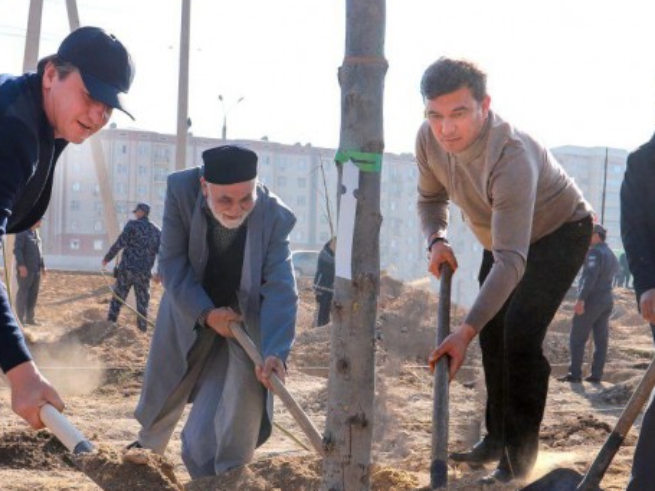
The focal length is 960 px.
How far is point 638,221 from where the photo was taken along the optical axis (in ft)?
15.4

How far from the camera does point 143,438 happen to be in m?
4.59

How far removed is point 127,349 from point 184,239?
7.29 m

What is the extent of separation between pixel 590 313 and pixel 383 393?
10.9ft

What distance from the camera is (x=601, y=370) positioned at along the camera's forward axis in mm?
10850

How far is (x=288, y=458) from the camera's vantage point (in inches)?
175

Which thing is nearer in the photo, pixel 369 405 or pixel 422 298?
pixel 369 405

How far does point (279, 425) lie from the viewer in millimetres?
6048

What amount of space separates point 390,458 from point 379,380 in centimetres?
370

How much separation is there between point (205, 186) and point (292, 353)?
296 inches

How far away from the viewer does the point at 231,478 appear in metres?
4.22

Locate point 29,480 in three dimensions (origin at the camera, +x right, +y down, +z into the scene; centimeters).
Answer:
(-140, 110, 442)

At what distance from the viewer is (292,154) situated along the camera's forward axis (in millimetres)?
73606

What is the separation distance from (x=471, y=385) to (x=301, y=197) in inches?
2501

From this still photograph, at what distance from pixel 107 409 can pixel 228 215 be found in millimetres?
3671

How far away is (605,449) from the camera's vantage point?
343cm

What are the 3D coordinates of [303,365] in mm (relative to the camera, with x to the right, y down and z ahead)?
(-287, 1401, 11168)

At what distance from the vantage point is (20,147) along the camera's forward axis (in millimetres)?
2649

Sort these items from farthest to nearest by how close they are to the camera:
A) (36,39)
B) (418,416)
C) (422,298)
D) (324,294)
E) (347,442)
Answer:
(422,298)
(324,294)
(36,39)
(418,416)
(347,442)

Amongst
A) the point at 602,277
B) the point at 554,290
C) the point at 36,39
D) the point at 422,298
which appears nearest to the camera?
the point at 554,290

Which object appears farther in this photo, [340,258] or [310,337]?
[310,337]

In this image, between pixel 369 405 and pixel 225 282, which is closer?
pixel 369 405

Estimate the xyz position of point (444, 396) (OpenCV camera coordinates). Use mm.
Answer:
(428, 555, 3503)
